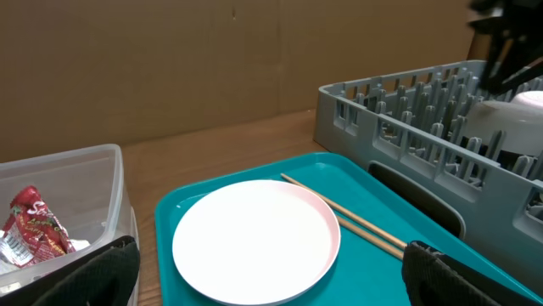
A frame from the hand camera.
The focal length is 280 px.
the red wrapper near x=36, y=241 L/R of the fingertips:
Left
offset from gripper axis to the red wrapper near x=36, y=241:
8 inches left / 4 inches down
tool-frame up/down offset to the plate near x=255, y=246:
6 inches down
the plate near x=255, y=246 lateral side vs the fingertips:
Left
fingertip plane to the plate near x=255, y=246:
6 inches
